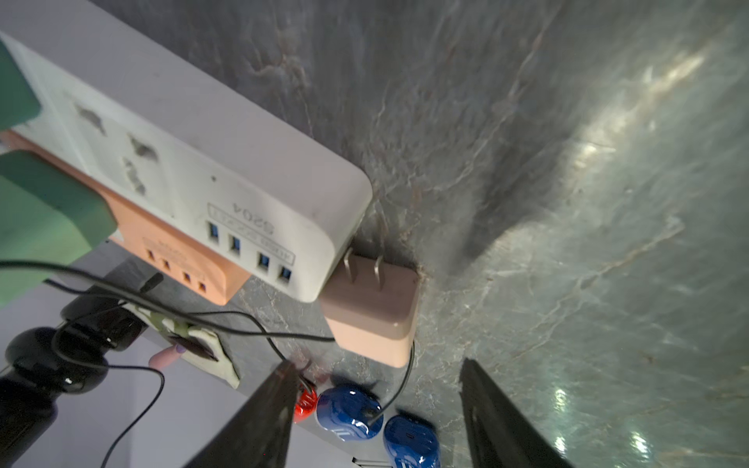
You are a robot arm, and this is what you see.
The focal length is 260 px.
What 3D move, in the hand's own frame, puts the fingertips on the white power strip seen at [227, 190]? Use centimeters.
left 5 centimeters, up 6 centimeters, forward 1 centimeter
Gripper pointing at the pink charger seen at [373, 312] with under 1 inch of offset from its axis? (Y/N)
Y
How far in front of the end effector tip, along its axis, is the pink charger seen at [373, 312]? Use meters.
0.02 meters
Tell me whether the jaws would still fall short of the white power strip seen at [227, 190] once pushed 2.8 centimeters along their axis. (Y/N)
N
